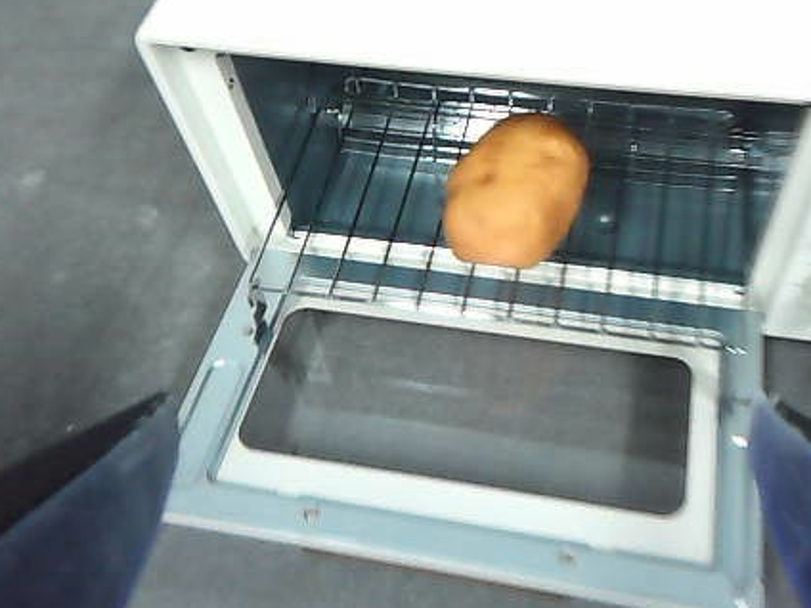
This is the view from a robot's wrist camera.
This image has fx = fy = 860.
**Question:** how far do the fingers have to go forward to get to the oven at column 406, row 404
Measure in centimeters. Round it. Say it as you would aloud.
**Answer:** thirty centimetres

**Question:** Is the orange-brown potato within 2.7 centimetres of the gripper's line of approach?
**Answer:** nope

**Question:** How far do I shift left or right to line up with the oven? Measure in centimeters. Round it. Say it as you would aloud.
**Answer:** left four centimetres

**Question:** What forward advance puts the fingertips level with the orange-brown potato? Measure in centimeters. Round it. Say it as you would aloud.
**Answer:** twenty-seven centimetres

